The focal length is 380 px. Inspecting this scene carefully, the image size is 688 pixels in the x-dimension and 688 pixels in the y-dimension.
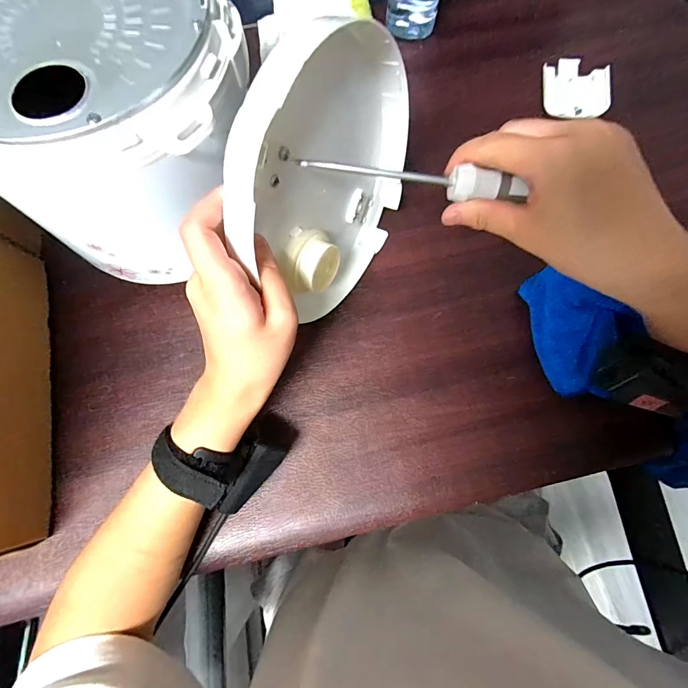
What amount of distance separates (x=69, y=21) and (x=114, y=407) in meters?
0.295

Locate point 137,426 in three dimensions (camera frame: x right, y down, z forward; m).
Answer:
(-0.194, 0.078, 0.357)

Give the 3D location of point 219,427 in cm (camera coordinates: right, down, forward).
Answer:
(-8.6, 5.8, 26.1)

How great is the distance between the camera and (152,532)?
26.5 cm

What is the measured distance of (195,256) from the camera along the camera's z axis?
0.213m

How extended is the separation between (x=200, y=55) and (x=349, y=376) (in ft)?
0.863

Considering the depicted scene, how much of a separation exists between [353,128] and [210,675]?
551 mm

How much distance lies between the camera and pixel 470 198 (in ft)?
0.771

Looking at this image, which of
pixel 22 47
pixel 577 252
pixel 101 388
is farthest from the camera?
pixel 101 388

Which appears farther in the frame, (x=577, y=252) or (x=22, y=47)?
(x=22, y=47)

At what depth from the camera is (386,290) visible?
1.272 ft

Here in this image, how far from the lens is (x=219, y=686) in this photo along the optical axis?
1.298 feet

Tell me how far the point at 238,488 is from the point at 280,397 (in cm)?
8.9

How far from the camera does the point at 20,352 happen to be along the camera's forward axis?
33.8cm

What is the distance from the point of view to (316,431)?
35.3cm

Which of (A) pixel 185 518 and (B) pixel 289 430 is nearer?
(A) pixel 185 518

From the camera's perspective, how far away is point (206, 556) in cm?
32.6

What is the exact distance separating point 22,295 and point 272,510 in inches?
12.13

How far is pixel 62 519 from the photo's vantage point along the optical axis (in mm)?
338

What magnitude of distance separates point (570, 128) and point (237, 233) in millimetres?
186

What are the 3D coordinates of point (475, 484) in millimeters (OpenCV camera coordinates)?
(119, 127, 343)

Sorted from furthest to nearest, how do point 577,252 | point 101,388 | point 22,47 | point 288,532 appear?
point 101,388, point 288,532, point 22,47, point 577,252

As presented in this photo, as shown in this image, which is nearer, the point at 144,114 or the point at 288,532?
the point at 144,114
